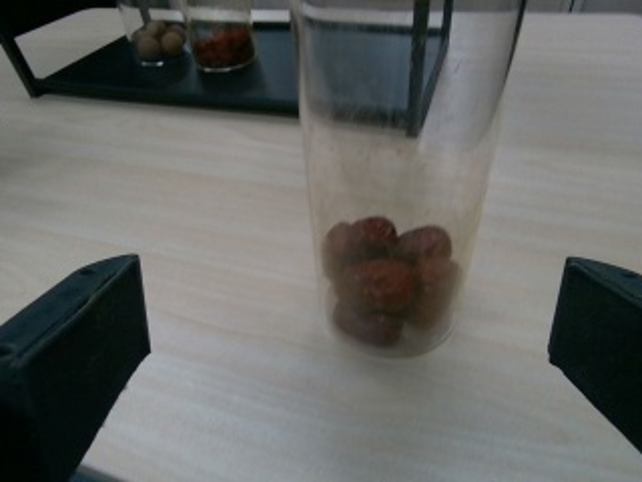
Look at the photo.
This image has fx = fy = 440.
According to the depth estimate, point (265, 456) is 16.1 cm from the camera.
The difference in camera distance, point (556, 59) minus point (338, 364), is 23.4 cm.
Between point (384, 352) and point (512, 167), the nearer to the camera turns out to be point (384, 352).
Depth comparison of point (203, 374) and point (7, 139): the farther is point (7, 139).
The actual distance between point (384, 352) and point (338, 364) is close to 2.1 cm.
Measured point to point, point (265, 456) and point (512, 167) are 23.5 cm apart.
